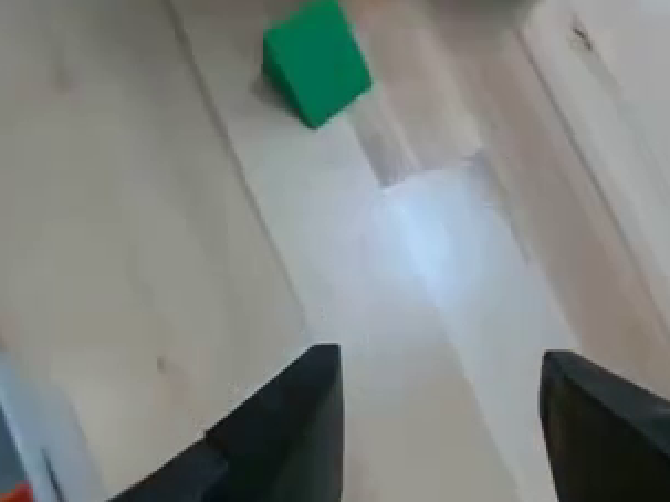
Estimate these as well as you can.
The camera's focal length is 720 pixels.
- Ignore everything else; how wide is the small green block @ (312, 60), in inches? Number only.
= 1.3
